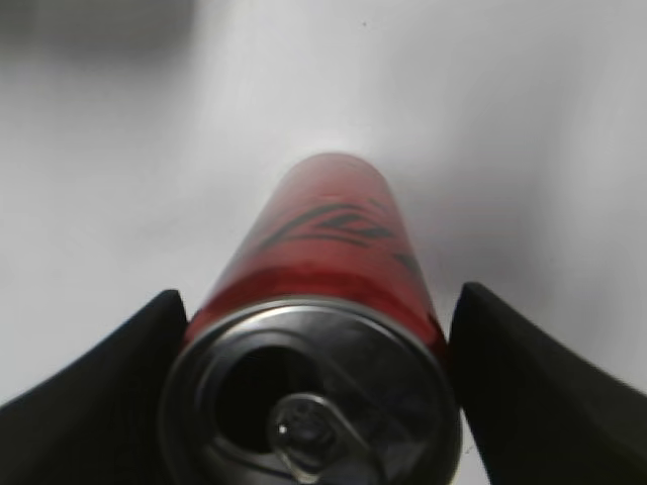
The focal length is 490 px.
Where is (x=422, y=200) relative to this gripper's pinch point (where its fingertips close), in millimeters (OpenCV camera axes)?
(44, -36, 99)

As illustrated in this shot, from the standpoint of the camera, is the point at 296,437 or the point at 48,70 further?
the point at 48,70

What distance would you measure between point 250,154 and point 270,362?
0.476 ft

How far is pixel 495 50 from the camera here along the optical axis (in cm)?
20.3

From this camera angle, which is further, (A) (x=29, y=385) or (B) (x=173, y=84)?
(A) (x=29, y=385)

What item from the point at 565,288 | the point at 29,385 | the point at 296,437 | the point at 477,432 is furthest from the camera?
the point at 29,385

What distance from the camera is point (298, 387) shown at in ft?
0.28

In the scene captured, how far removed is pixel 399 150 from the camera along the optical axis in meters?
0.21

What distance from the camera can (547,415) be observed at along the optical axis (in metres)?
0.08

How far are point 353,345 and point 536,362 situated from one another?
0.103ft

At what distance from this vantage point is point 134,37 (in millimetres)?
207

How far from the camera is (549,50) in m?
0.20

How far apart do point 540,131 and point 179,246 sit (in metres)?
0.17

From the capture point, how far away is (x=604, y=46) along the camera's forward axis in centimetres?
20.1

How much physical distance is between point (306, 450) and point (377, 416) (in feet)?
0.04

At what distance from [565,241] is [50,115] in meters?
0.23

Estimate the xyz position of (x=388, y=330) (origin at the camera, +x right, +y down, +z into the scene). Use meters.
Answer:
(0.011, 0.018, 0.084)

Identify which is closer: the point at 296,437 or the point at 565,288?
the point at 296,437

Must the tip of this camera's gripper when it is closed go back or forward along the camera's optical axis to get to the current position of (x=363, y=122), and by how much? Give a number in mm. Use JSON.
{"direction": "forward", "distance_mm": 91}

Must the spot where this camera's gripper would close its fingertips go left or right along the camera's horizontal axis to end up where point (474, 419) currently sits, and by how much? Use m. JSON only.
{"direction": "right", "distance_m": 0.033}

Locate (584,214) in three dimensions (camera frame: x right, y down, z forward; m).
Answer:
(0.114, -0.004, 0.219)

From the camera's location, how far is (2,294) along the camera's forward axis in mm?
240

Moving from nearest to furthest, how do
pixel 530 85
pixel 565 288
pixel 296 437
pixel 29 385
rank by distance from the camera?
1. pixel 296 437
2. pixel 530 85
3. pixel 565 288
4. pixel 29 385

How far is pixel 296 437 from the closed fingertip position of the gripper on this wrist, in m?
0.04

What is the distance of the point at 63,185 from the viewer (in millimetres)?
225

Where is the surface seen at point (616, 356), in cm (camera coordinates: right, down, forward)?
(13.7, 6.2, 23.7)

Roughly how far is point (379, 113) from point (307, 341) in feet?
0.48
